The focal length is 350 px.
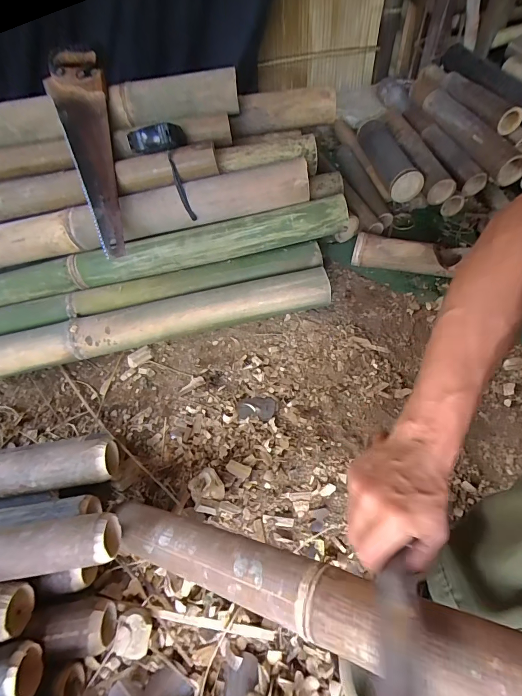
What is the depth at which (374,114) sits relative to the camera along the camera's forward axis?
110.1 centimetres

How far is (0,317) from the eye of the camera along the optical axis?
0.704 meters

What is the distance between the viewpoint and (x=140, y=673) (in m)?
0.424

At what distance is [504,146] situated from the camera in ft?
2.649

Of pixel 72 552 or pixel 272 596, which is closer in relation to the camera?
pixel 272 596

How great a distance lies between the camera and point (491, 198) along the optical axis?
0.889m

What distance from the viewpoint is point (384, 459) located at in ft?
1.058

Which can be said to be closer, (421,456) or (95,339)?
(421,456)

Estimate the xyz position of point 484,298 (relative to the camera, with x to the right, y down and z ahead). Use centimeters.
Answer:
(19.9, -4.4, 31.4)

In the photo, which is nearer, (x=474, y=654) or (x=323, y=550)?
(x=474, y=654)

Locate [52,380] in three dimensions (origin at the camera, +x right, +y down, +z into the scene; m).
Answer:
(-0.415, 0.064, 0.706)

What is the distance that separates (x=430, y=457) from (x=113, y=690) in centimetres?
46.1

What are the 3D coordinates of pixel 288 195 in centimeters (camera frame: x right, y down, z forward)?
(5.2, -28.7, 66.6)

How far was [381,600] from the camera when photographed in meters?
0.271

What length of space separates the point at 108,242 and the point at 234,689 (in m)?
0.656

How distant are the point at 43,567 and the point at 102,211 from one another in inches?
20.99

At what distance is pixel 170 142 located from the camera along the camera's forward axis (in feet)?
1.981

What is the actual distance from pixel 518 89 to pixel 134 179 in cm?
95.1

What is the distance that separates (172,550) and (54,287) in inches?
22.16

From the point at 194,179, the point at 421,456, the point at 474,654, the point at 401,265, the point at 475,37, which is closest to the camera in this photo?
the point at 474,654

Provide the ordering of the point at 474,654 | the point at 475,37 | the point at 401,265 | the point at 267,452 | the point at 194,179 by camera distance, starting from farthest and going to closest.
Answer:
the point at 475,37 → the point at 401,265 → the point at 194,179 → the point at 267,452 → the point at 474,654

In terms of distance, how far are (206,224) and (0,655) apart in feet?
2.184

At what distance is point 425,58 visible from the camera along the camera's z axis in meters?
1.348
